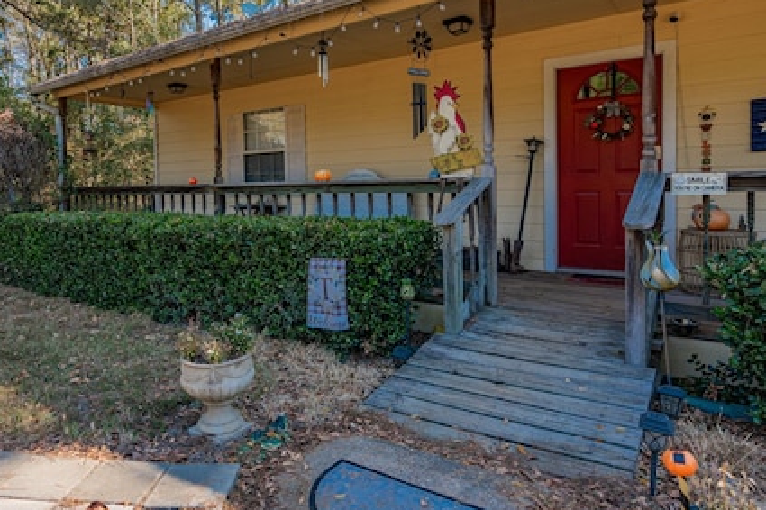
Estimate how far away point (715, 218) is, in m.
4.73
